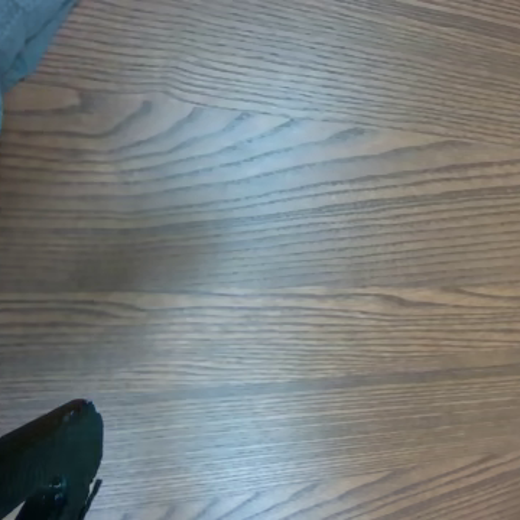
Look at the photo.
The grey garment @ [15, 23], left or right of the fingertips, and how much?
Roughly 5.6 inches left.
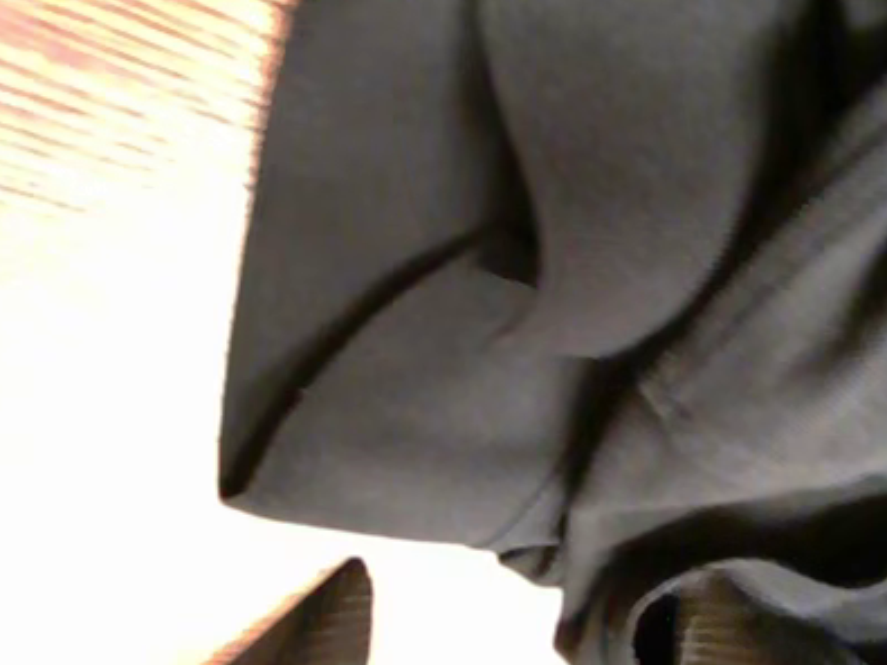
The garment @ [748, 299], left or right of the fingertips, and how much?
Roughly 1.5 inches right.
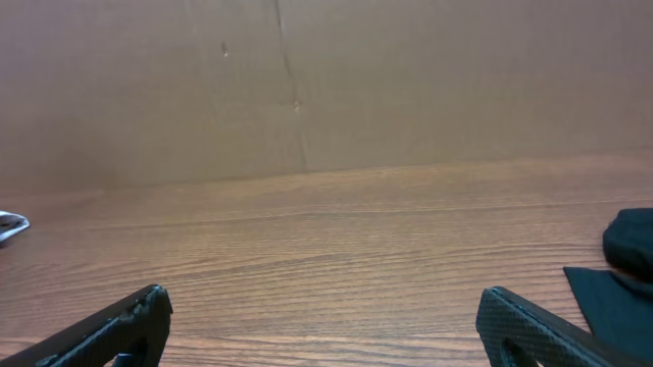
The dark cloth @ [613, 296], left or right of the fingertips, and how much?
Roughly 10.4 inches right.
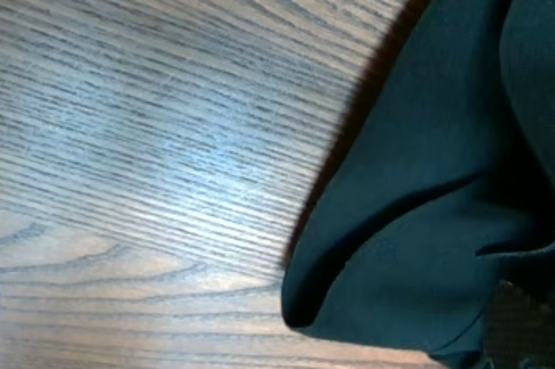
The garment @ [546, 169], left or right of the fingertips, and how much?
Roughly 3.8 inches right.
